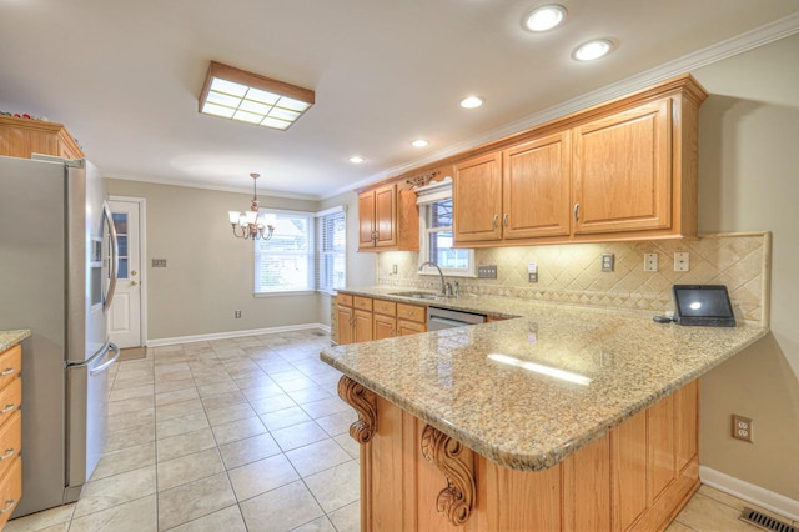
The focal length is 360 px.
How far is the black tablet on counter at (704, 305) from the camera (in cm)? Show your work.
Edge pixels: (674, 305), (732, 306)
Actual size ≈ 30.6 cm
Size in pixels = sqrt((732 - 674)^2 + (306 - 305)^2) = 58 px
Depth = focal length * actual size / size in pixels = 360 * 30.6 / 58 = 189.9 cm
